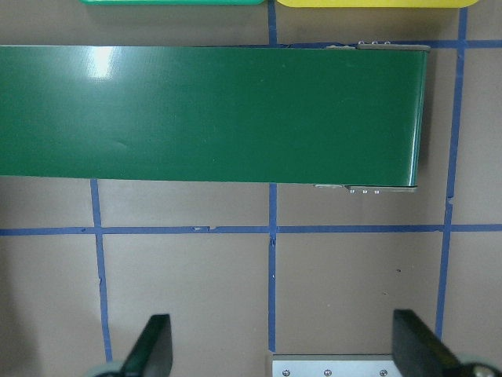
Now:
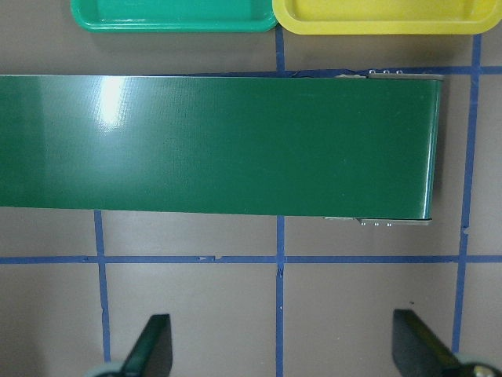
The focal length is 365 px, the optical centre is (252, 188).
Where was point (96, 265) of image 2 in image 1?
[93, 235]
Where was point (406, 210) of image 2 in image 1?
[393, 177]
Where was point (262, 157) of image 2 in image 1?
[254, 126]
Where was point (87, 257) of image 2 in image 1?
[84, 228]
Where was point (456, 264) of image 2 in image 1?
[441, 233]
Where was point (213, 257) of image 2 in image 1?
[208, 227]
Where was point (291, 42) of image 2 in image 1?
[283, 15]
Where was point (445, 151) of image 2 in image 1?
[431, 123]
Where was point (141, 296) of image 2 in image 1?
[137, 266]
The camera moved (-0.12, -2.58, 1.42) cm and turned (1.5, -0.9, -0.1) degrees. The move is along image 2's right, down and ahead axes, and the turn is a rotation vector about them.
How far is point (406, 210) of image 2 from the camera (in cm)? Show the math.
Match in image 1: (393, 177)
Lens distortion: small
With the camera's turn undone = (393, 177) rotated by (-1.5, 0.9, 0.1) degrees = (400, 187)
Shift in y = 187 - 210 = -23 px
Pixels from centre = 187 - 188 = -1 px
Depth = (focal length * move down - pixels from centre * move ahead) / shift = (365 * (-2.58) - (-1) * 1.42) / (-23) = (-941.7 - (-1.42)) / (-23) = -940.28 / (-23) = 40.9 cm
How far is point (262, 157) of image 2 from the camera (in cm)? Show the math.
Match in image 1: (254, 126)
Lens distortion: small
With the camera's turn undone = (254, 126) rotated by (-1.5, 0.9, 0.1) degrees = (260, 136)
Shift in y = 136 - 157 = -21 px
Pixels from centre = 136 - 188 = -52 px
Depth = (focal length * move down - pixels from centre * move ahead) / shift = (365 * (-2.58) - (-52) * 1.42) / (-21) = (-941.7 - (-73.84)) / (-21) = -867.86 / (-21) = 41.3 cm
